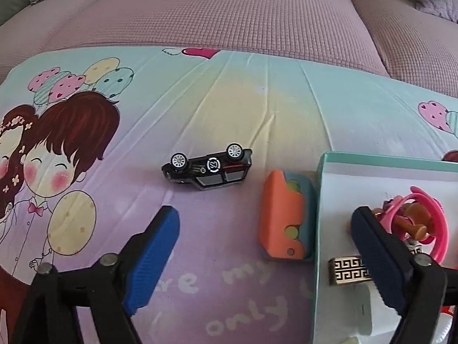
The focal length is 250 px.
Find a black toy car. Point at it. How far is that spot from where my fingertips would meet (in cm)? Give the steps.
Where the fingertips would meet: at (263, 208), depth ≈ 13.1 cm
Black toy car: at (214, 170), depth ≈ 18.5 cm
Forward = object depth - fingertip depth = 18.5 - 13.1 = 5.4 cm
Right of the fingertips ≈ -3.7 cm
Down from the fingertips ≈ -1.4 cm
Straight-line distance = sqrt(forward^2 + right^2 + down^2) = sqrt(5.4^2 + (-3.7)^2 + (-1.4)^2) = 6.7 cm
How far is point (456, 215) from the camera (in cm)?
18.9
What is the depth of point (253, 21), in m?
0.391
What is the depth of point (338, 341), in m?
0.132
